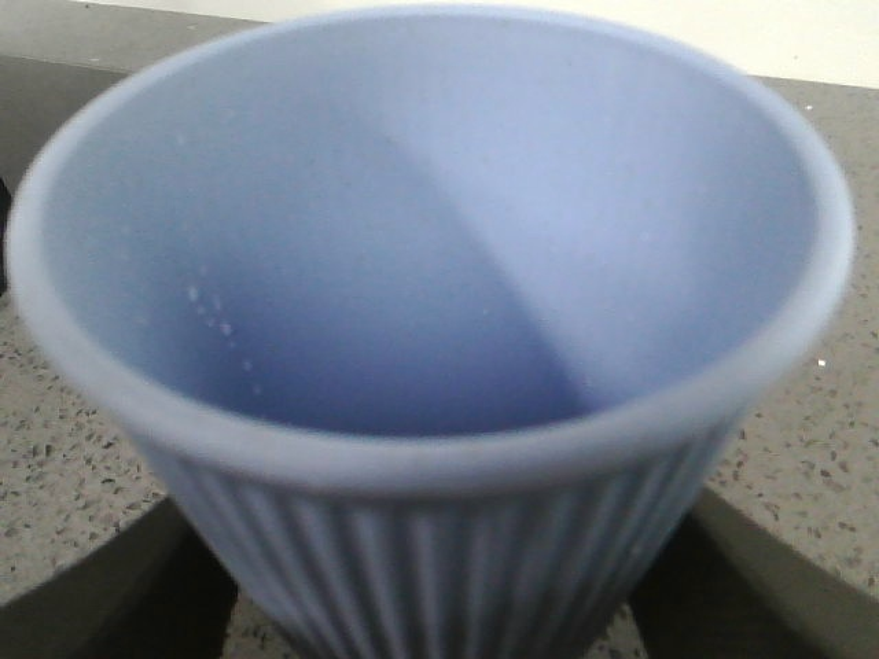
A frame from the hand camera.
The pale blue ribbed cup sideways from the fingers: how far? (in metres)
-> Left: 0.003 m
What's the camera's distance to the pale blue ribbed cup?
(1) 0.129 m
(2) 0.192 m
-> 1
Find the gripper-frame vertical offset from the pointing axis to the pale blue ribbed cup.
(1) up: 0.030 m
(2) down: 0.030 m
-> 1
